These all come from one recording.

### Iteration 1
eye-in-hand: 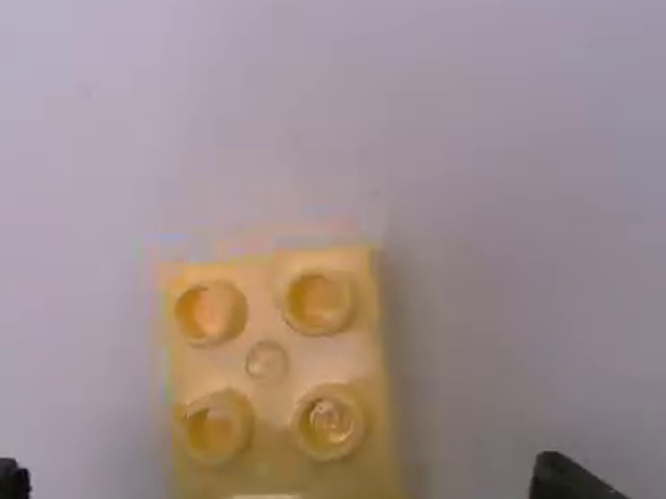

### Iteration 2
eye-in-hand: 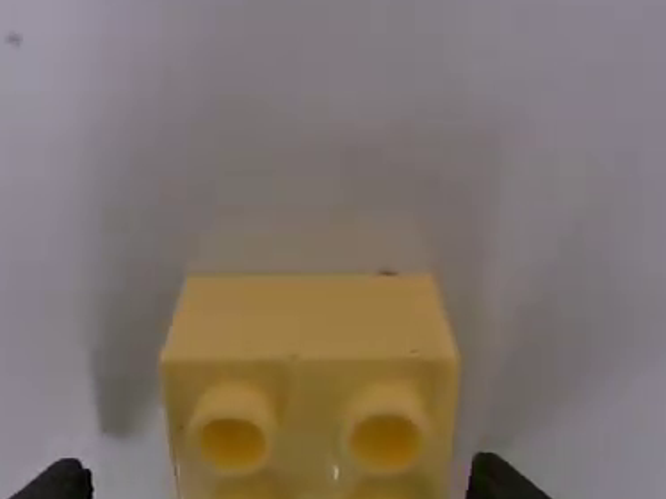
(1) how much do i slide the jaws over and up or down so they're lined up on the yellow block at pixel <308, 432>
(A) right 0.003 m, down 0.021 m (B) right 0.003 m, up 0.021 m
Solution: (B)
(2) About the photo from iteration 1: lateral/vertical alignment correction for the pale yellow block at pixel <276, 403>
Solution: Left 0.000 m, up 0.011 m.
